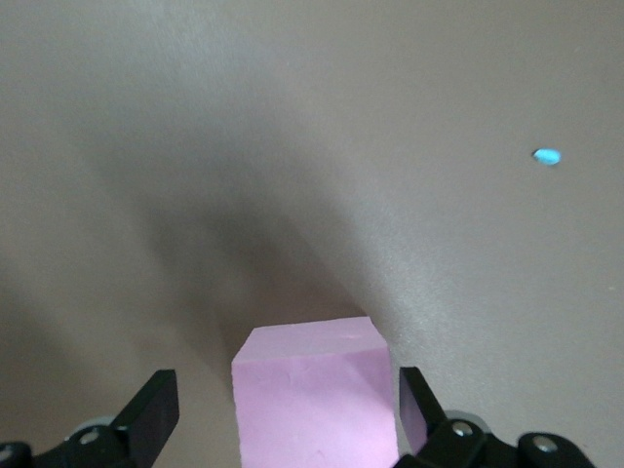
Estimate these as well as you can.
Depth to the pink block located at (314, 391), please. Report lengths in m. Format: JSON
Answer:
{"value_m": 0.14}
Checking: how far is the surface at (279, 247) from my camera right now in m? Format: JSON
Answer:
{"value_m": 0.20}
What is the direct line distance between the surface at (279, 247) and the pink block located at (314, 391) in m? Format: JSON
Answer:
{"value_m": 0.08}
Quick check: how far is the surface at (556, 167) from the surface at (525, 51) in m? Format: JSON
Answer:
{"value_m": 0.06}
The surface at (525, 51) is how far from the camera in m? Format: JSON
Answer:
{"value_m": 0.20}
